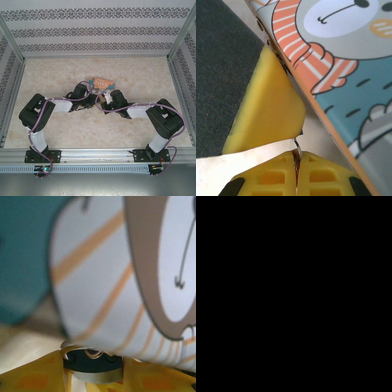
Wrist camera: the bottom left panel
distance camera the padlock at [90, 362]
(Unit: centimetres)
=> It's roughly 8.1 centimetres from the lens.
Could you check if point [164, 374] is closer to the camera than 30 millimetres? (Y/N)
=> N
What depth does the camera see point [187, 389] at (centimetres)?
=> About 6.2 centimetres.
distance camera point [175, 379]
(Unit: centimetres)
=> About 6.8 centimetres from the camera.
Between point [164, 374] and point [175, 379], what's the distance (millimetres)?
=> Around 5 millimetres.
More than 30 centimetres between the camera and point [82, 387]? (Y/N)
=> N
